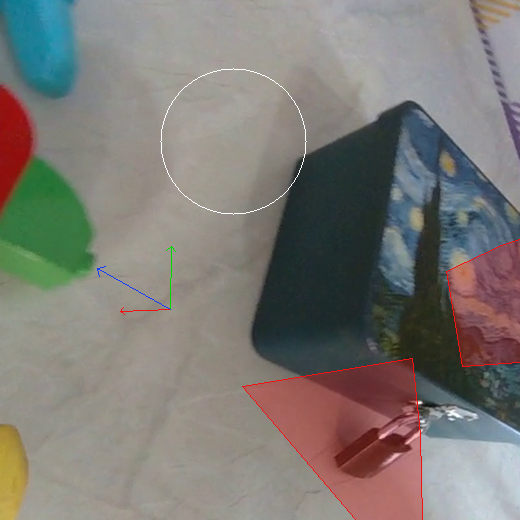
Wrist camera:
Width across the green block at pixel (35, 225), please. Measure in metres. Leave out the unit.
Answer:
0.032
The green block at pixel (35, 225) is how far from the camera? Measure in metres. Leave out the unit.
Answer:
0.157
